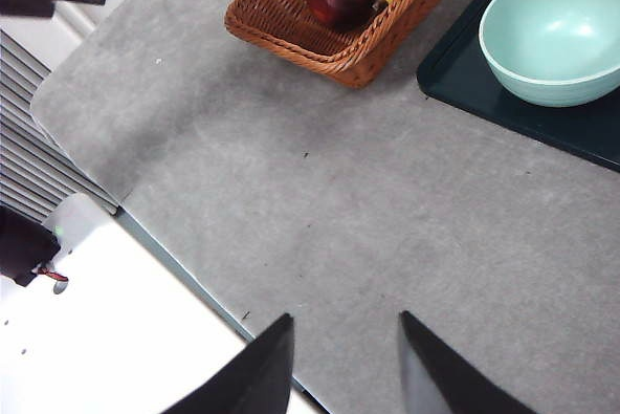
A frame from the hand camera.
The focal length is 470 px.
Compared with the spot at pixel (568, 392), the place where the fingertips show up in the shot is higher.
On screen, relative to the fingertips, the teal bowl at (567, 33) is higher.
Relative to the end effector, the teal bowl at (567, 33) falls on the right.
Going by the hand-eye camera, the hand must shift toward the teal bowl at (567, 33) up.
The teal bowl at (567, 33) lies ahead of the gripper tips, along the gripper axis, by 313 millimeters.
